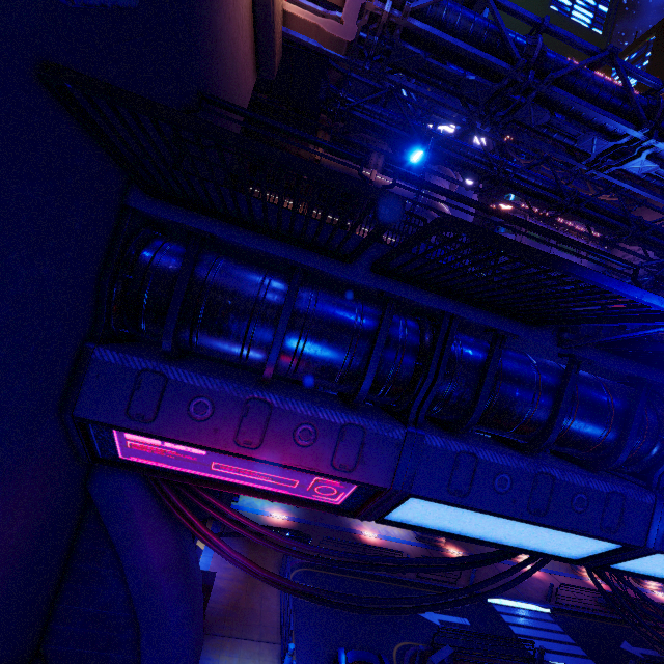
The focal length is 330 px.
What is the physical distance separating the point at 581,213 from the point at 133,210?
26236mm

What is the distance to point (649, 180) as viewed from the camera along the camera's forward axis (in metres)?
13.9

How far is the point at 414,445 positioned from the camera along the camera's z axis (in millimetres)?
5254

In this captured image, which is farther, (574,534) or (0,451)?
(574,534)

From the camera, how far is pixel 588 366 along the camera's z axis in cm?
683

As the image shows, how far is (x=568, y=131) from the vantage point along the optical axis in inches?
487

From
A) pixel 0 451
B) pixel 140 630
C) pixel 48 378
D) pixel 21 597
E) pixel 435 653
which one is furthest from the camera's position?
pixel 435 653

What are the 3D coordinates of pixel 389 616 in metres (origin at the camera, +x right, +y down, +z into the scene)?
(2.74, 13.56, 15.81)

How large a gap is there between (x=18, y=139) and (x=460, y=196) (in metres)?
5.37

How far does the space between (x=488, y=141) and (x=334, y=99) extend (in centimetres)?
3212

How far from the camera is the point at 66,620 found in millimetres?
6121

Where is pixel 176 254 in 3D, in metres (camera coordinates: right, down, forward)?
(-2.34, -1.16, 5.00)

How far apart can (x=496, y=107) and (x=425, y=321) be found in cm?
1164

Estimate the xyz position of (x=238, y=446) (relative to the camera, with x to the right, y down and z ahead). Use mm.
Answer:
(-1365, 1667, 4828)

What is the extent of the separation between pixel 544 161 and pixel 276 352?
74.7ft

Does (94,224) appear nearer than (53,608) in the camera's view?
Yes

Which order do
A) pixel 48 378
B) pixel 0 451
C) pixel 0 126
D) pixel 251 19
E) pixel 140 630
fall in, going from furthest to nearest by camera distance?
pixel 251 19
pixel 140 630
pixel 48 378
pixel 0 451
pixel 0 126

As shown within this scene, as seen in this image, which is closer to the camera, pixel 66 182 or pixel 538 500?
pixel 66 182

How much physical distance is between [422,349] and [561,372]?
292cm

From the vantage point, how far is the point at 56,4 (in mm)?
2662

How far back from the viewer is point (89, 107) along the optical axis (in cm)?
334

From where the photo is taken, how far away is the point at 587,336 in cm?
558

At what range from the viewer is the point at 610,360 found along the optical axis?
569cm
